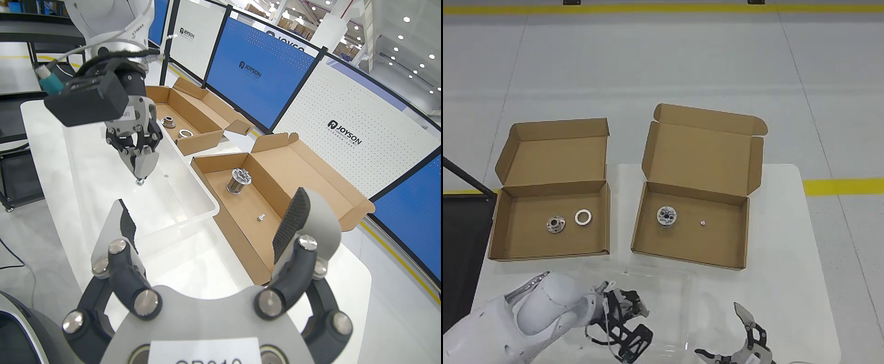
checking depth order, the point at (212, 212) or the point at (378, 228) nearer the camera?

Between the point at (378, 228) and the point at (212, 212), the nearer to the camera turns out to be the point at (212, 212).

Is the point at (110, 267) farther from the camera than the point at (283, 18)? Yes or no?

No.

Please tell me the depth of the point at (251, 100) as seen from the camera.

The z-distance from the camera to the point at (251, 100) is 2.25 m.

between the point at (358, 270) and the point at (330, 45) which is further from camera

Of the point at (358, 270) and the point at (330, 45), the more remote from the camera is the point at (330, 45).

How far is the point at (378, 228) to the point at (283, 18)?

The point at (283, 18) lies at a distance from the point at (378, 228) of about 5.58 m.

